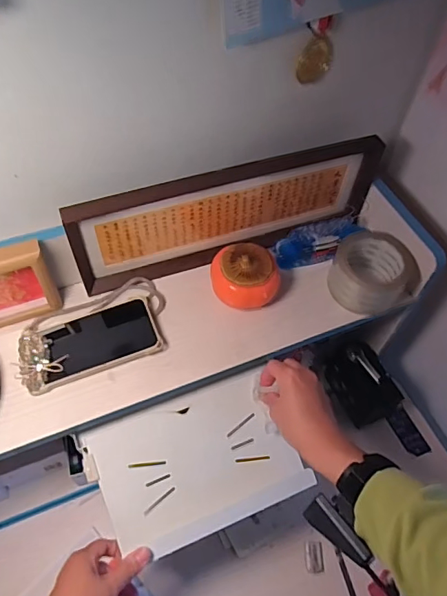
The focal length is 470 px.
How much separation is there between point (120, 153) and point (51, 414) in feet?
1.067

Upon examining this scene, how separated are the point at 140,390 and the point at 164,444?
70 mm

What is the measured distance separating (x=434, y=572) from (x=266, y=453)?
249 millimetres

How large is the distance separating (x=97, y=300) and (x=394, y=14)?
0.494 meters

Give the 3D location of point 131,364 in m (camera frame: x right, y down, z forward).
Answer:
(-0.113, 0.082, 0.578)

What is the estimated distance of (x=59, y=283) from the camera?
61.8 cm

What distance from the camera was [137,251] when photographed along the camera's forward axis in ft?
2.039

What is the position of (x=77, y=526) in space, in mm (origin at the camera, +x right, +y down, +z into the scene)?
(-211, 329, 685)

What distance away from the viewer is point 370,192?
668 millimetres

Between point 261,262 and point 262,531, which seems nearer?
point 261,262

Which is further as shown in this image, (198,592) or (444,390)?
(444,390)

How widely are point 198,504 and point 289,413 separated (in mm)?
160

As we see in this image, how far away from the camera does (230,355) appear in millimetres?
598

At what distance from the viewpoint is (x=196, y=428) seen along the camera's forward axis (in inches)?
22.67

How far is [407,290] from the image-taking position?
659mm

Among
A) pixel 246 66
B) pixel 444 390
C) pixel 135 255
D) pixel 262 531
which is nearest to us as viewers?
pixel 246 66

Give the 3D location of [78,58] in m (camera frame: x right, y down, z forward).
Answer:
(-0.151, -0.249, 0.481)

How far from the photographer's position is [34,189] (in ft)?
1.775

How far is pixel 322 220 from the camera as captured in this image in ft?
2.169

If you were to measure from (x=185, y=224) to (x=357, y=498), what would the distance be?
372 millimetres

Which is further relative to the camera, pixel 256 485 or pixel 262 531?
pixel 262 531

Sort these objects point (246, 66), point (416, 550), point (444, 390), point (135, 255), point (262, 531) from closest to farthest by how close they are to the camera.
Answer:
point (416, 550) < point (246, 66) < point (135, 255) < point (262, 531) < point (444, 390)

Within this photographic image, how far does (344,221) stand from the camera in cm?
65.9
